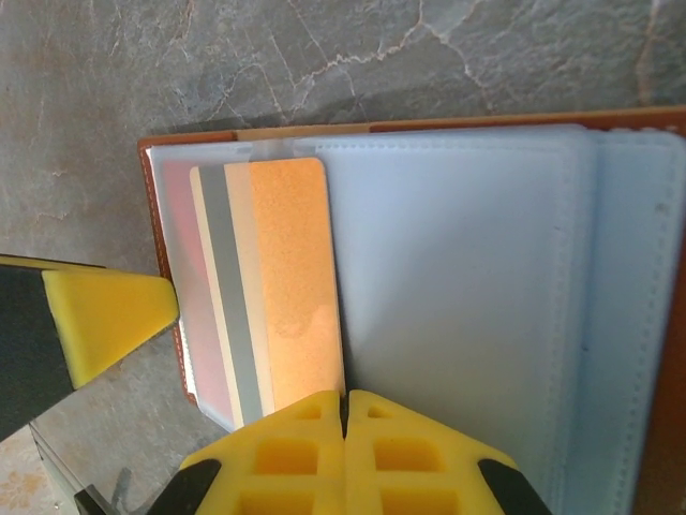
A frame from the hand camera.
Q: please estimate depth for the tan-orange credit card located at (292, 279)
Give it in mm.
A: Roughly 92 mm.
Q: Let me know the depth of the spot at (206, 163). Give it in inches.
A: Roughly 4.3 in.
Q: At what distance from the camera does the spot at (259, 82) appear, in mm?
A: Roughly 102 mm.
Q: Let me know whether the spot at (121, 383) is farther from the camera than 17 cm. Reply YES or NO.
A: YES.
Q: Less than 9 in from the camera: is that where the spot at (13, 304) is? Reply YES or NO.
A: YES.
